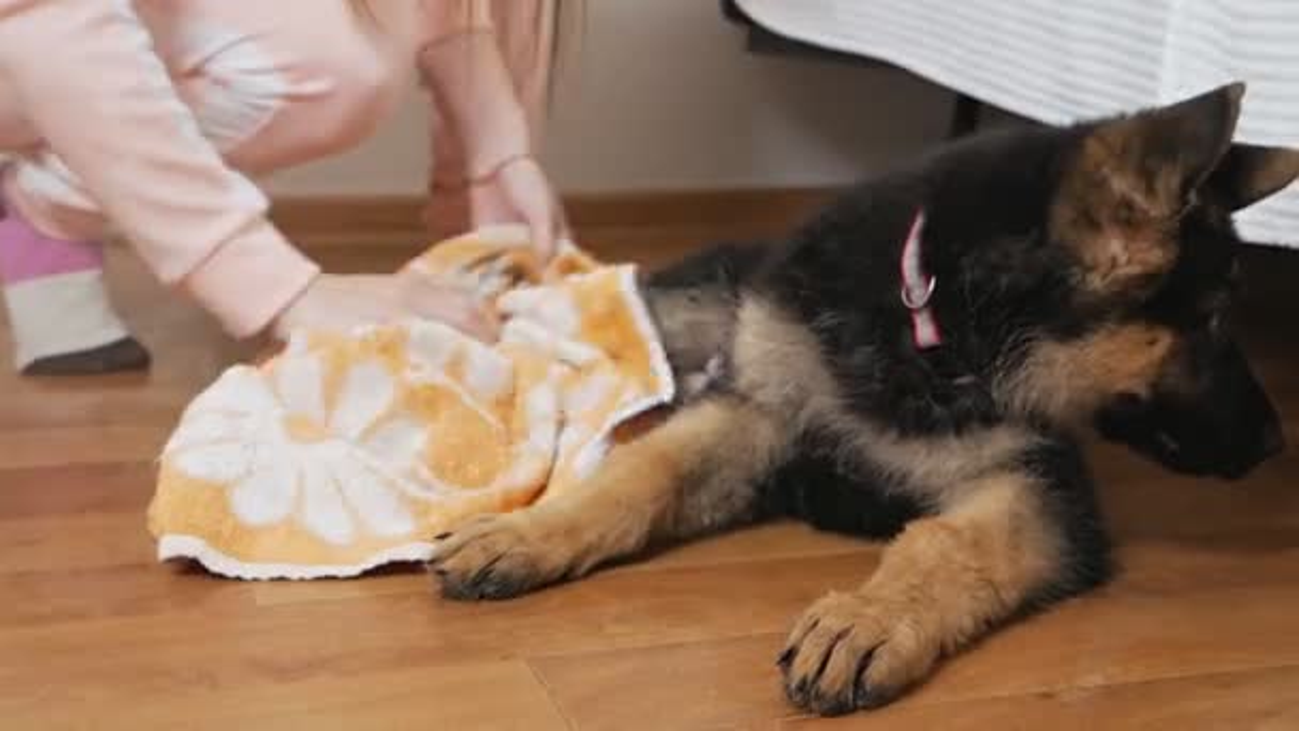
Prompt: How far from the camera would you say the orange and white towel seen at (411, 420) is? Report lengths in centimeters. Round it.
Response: About 162 cm.

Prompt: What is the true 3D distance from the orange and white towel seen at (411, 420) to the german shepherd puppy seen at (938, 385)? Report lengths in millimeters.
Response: Around 351 mm, point to point.

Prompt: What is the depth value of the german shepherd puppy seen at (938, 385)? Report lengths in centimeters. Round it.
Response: Roughly 158 cm.

